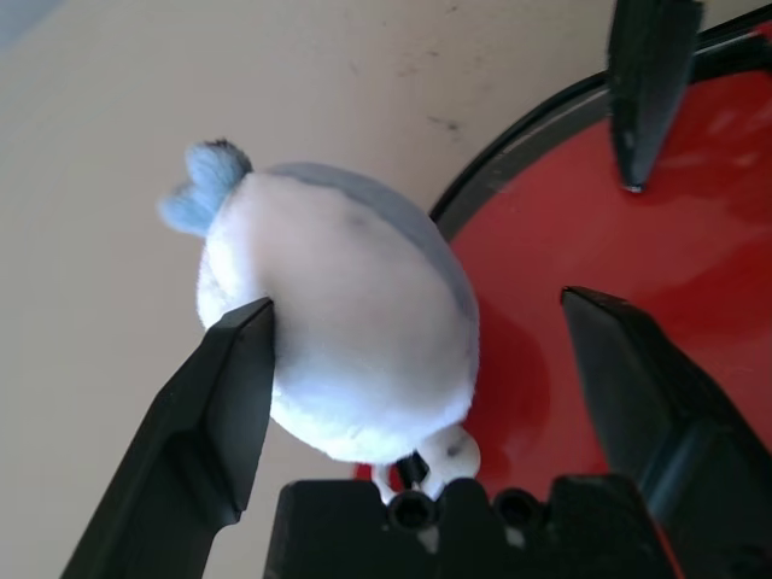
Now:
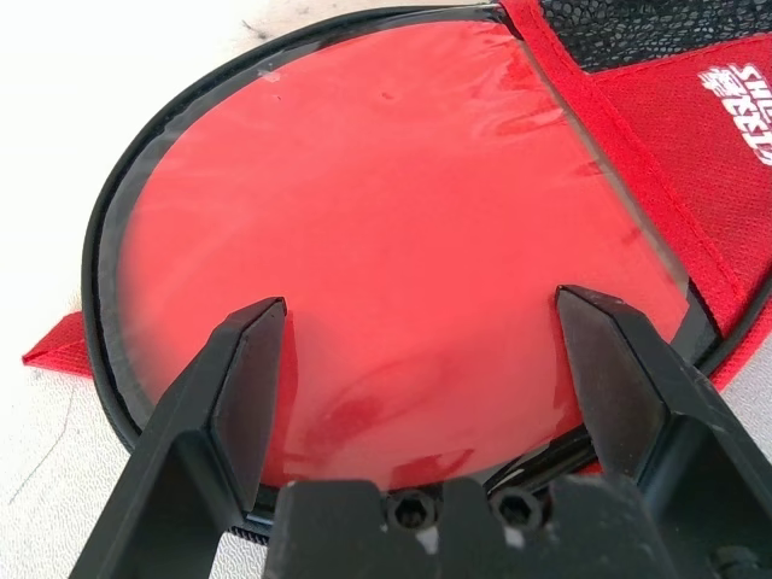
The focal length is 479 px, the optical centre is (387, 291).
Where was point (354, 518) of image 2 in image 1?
on the gripper
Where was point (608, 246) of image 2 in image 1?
out of view
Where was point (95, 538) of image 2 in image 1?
on the gripper
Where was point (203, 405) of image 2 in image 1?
on the gripper
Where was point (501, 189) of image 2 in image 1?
out of view
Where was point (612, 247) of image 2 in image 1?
out of view
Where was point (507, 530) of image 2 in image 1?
on the gripper
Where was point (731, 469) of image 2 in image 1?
on the gripper
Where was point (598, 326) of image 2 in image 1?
on the gripper
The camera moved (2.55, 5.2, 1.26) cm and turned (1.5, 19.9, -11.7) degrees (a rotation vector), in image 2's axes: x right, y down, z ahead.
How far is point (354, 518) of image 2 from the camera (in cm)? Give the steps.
Same point in image 1: it moves with the camera, so can't triangulate
Depth by eye ~ 6.0 cm
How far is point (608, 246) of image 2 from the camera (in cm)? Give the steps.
Same point in image 1: out of view, so can't triangulate
Depth by eye ~ 13.0 cm
